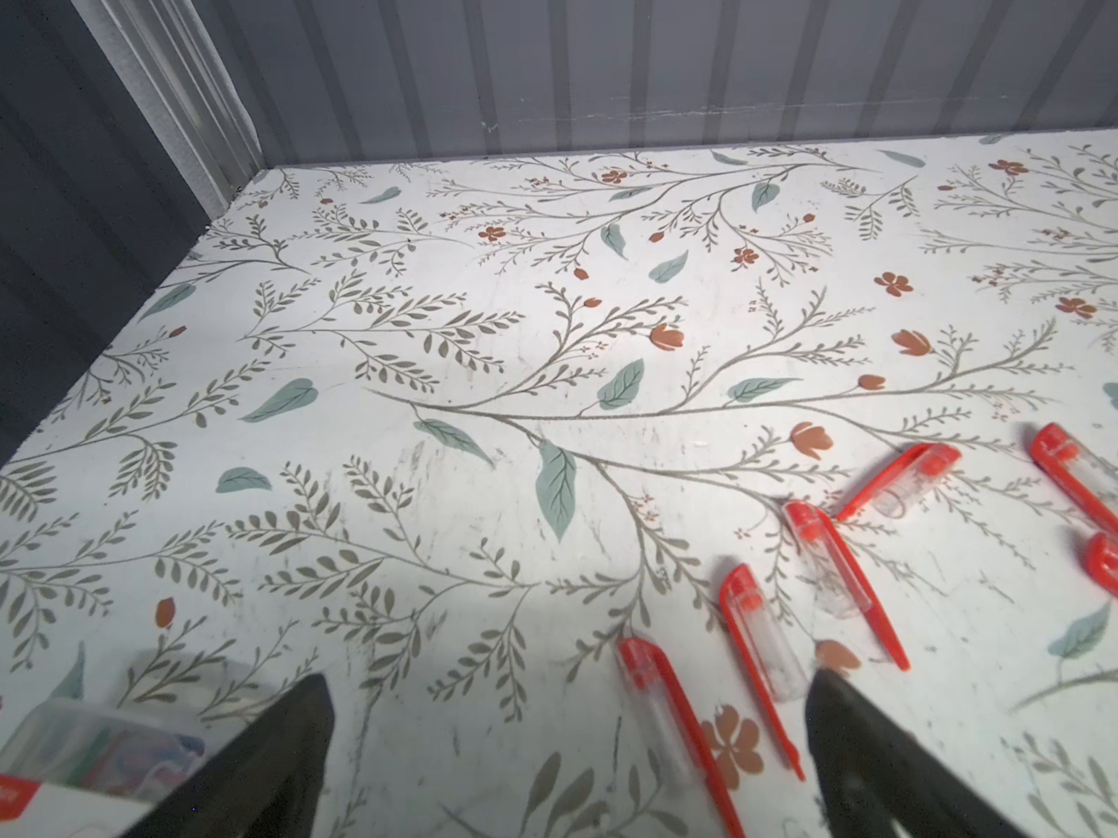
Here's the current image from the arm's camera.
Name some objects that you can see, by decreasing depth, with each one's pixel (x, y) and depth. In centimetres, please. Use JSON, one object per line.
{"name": "clear plastic container", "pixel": [904, 483], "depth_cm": 16.0}
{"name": "clear plastic container", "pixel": [839, 593], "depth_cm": 14.6}
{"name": "clear plastic container", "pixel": [765, 647], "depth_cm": 13.5}
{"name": "clear plastic container", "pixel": [679, 761], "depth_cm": 12.4}

